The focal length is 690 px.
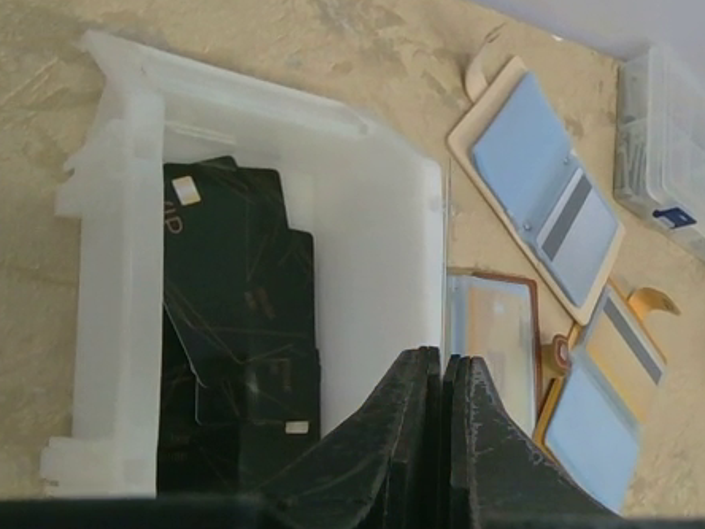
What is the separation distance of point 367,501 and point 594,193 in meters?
0.443

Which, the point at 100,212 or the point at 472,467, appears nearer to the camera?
the point at 472,467

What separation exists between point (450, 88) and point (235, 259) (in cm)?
18.3

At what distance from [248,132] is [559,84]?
0.281 m

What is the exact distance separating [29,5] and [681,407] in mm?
498

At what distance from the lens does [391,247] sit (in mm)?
284

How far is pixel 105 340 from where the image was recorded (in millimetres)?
215

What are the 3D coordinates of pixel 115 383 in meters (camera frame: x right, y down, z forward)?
(-0.063, 0.032, 0.201)

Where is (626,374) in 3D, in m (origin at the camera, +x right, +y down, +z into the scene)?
(0.192, 0.078, 0.458)

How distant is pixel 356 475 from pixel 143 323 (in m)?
0.135

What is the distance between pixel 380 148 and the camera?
29.1cm

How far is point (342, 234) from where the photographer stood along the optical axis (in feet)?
1.021

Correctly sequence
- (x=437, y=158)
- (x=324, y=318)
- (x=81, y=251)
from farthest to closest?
1. (x=437, y=158)
2. (x=324, y=318)
3. (x=81, y=251)

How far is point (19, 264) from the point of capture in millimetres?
262

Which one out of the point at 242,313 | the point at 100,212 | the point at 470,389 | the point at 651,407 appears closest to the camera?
the point at 470,389

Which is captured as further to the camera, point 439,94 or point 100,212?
point 439,94

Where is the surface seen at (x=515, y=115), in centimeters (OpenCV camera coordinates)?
(10.4, -9.6, 42.7)

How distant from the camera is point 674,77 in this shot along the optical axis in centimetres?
50.5

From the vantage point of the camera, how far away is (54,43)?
28.1 centimetres

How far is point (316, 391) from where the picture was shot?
31.2cm

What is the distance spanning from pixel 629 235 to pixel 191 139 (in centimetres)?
35.0

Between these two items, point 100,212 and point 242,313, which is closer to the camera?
point 100,212

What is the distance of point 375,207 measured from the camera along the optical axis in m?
0.293
